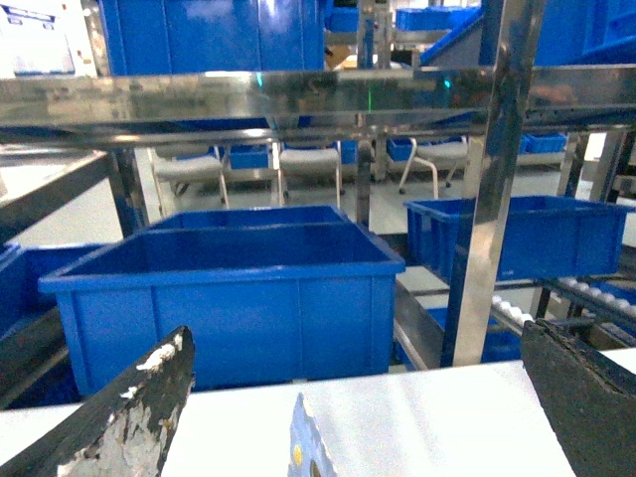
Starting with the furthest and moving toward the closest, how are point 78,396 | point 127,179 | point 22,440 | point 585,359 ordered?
1. point 127,179
2. point 78,396
3. point 22,440
4. point 585,359

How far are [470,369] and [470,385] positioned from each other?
2.7cm

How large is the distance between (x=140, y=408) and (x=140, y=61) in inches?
26.27

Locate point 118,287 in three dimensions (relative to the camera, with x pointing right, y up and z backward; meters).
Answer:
(-0.267, -0.051, -0.508)

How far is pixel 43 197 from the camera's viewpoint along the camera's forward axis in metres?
0.779

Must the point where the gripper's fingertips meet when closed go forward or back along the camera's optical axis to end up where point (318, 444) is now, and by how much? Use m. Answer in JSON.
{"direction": "forward", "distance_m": 0.136}

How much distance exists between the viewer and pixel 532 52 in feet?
1.193

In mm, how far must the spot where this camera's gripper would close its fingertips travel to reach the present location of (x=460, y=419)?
401

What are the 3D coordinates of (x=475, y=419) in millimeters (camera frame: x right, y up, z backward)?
(162, -189, -437)

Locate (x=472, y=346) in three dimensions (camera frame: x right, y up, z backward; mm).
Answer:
(182, -124, -503)

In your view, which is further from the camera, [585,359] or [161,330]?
[161,330]

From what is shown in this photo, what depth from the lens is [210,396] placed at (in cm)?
47.2

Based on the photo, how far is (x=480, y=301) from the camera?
47.6 centimetres

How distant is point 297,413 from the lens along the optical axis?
0.883ft

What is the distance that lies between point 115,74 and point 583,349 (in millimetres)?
706

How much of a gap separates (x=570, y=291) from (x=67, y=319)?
3.290ft

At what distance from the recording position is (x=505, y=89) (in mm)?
375

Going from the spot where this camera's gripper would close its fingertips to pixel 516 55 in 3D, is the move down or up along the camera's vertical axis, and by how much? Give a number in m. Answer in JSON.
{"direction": "up", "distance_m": 0.199}

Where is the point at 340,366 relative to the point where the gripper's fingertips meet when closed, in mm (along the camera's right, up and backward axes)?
(9, -147, -472)

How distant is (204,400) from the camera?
1.530ft

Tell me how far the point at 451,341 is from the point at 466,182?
0.203 metres

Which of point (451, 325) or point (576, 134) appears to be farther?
point (576, 134)

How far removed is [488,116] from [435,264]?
66.3cm

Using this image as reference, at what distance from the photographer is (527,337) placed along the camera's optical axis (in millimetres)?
101

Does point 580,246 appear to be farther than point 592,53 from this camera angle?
Yes

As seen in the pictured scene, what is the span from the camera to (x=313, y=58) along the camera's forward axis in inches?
24.40

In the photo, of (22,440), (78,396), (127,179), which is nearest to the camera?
(22,440)
